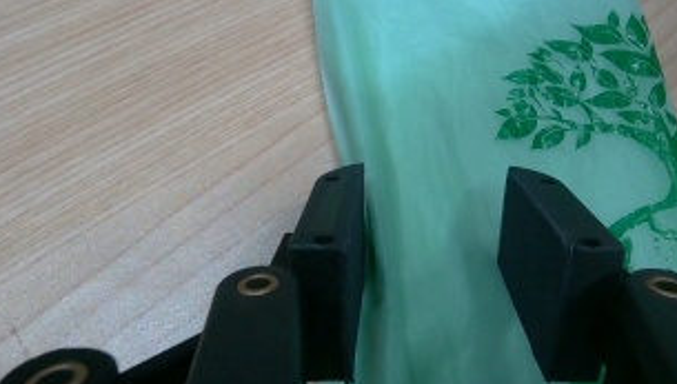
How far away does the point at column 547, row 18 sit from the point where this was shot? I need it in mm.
approx. 139 mm
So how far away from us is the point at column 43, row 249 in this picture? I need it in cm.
approx. 11.5 cm
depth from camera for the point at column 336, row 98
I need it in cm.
approx. 13.0 cm
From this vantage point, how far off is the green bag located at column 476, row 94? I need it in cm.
approx. 12.9 cm
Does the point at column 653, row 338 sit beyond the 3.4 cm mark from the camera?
yes
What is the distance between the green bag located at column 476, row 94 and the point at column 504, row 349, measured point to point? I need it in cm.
approx. 6.7 cm
